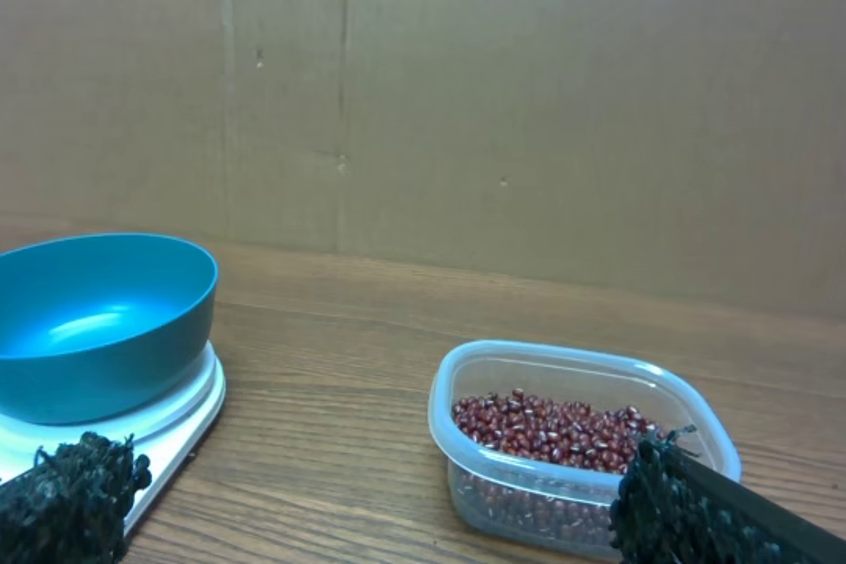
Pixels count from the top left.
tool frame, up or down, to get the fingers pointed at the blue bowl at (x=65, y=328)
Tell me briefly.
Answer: You'd move down.
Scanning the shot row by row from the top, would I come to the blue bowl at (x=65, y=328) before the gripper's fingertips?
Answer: Yes.
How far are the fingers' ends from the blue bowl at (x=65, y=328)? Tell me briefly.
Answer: The blue bowl at (x=65, y=328) is 36.6 cm away.
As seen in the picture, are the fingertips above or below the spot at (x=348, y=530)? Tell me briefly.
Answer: The fingertips appear above the spot at (x=348, y=530) in the picture.
